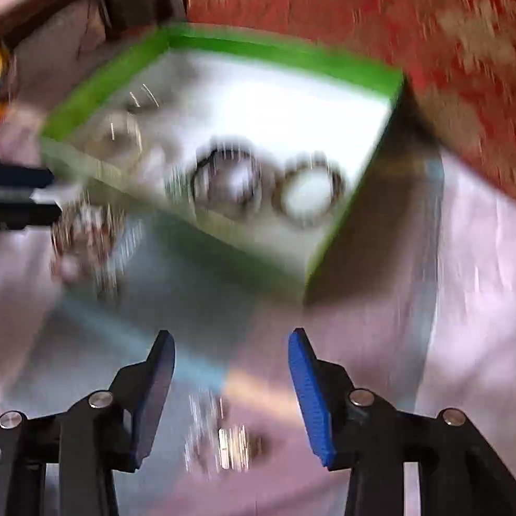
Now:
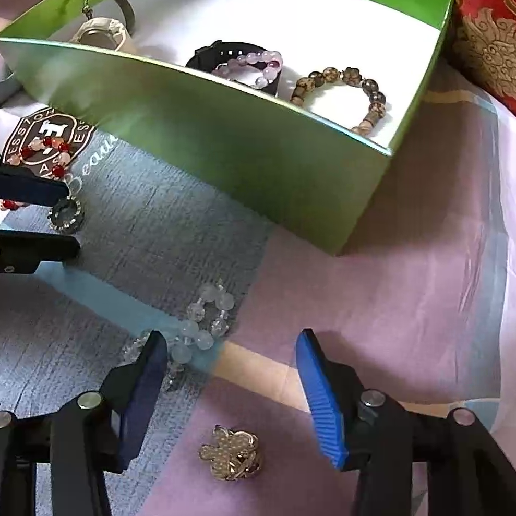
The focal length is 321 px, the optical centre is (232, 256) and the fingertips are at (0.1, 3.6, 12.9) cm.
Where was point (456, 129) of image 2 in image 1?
[401, 200]
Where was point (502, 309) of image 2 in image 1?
[427, 345]
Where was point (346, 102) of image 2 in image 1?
[313, 188]
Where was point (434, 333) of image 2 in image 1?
[370, 365]
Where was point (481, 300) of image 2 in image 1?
[409, 340]
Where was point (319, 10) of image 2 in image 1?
[295, 95]
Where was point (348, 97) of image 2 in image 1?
[315, 182]
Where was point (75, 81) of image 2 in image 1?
[103, 183]
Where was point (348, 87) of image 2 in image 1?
[315, 171]
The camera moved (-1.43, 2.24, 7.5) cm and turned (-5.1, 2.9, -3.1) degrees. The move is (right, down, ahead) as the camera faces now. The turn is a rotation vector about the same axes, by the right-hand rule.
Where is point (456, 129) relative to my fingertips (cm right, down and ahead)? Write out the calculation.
Same point in image 1: (401, 200)
Lens distortion: too large to triangulate
Depth by eye: about 15.3 cm
Right of the camera: about 14.0 cm
Down from the camera: about -7.9 cm
From the fingertips = (right, down, depth) - fingertips = (14.0, -7.9, 15.3) - (0.1, 3.6, 12.9) = (13.9, -11.5, 2.4) cm
If I closed now, would that point be between the fingertips? no
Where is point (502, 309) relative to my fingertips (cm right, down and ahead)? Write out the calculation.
Same point in image 1: (427, 345)
Lens distortion: too large to triangulate
Depth by eye: about 11.3 cm
Right of the camera: about 13.1 cm
Down from the camera: about 2.6 cm
From the fingertips = (right, down, depth) - fingertips = (13.1, 2.6, 11.3) - (0.1, 3.6, 12.9) = (13.0, -1.0, -1.6) cm
If I closed now, would that point be between the fingertips? no
